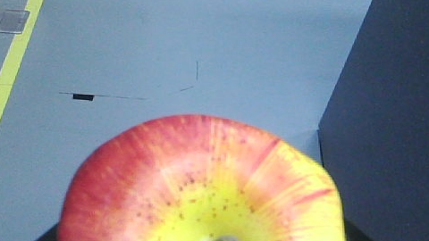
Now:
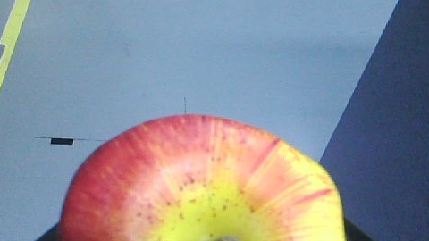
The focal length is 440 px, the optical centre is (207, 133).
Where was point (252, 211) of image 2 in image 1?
moved
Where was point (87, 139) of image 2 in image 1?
[106, 96]
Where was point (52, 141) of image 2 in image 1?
[74, 96]
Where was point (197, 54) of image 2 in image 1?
[208, 22]
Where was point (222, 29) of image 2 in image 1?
[232, 1]
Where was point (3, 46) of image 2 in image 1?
[28, 12]
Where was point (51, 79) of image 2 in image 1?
[72, 42]
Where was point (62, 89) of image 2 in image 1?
[82, 51]
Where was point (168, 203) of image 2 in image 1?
moved
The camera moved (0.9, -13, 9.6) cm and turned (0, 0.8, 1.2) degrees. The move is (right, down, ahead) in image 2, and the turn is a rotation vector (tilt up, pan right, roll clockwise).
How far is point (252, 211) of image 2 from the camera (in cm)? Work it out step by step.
Same point in image 1: it moved, so can't triangulate
Depth by eye ≈ 9.8 cm
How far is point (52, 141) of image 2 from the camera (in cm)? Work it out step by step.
Same point in image 1: (74, 96)
Lens distortion: small
With the camera's turn undone = (74, 96) rotated by (0, -0.8, -1.2) degrees = (67, 99)
Shift in y = 99 - 141 = -42 px
Pixels from centre = 99 - 133 = -34 px
Depth = (focal length × move down - pixels from centre × move ahead) / shift = (440 × (-13) - (-34) × 9.6) / (-42) = (-5720 - (-326.4)) / (-42) = -5393.6 / (-42) = 128.4 cm
